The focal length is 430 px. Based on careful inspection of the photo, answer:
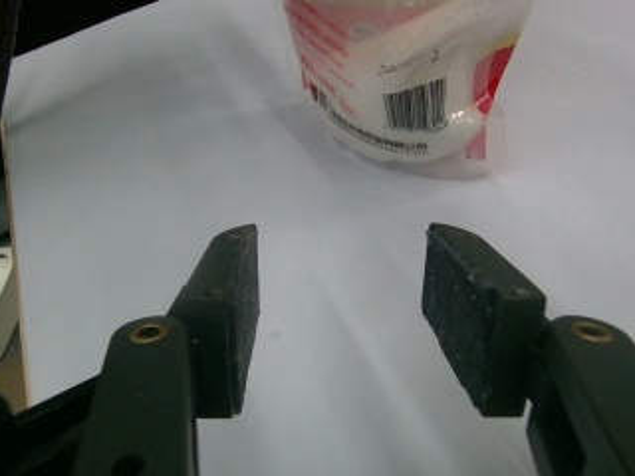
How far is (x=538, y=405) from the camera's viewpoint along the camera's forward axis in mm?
73

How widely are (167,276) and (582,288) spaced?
6.79 inches

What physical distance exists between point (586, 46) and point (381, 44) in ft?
0.525

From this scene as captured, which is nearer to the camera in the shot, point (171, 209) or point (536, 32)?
point (171, 209)

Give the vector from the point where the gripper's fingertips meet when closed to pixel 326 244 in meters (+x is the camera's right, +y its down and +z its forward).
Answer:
(-0.002, -0.005, 0.082)

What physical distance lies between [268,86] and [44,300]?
0.570 feet

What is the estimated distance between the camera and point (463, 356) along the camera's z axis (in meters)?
0.087

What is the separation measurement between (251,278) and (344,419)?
79 millimetres

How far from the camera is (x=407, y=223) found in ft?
0.635

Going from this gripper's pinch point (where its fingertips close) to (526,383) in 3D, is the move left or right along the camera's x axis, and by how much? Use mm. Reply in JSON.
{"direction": "right", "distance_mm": 31}

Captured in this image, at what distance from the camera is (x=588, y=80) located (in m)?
0.228

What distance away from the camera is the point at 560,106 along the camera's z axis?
22.0cm

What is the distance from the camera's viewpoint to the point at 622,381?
2.34 inches

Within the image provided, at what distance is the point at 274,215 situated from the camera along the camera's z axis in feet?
0.684

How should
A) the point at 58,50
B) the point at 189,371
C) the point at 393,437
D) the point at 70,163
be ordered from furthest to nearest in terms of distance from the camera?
the point at 58,50
the point at 70,163
the point at 393,437
the point at 189,371

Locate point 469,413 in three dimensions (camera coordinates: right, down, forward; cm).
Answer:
(5.1, 5.9, 14.5)

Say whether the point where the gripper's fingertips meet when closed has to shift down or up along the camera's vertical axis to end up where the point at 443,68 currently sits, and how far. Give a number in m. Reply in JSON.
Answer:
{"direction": "up", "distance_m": 0.071}

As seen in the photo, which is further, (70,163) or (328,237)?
(70,163)

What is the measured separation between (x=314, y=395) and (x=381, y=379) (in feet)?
0.083

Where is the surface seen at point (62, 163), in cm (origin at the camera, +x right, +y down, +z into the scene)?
(-15.7, -4.6, 26.0)

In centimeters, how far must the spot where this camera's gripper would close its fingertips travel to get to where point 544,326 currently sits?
5.0

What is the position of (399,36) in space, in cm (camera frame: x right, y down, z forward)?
(2.9, -7.1, 15.3)

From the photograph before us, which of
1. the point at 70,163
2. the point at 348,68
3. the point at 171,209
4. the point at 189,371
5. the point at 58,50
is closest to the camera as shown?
the point at 189,371

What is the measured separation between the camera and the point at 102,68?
1.042 ft

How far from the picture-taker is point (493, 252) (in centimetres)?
9.0

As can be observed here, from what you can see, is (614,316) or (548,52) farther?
(548,52)

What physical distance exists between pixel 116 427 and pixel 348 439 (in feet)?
0.363
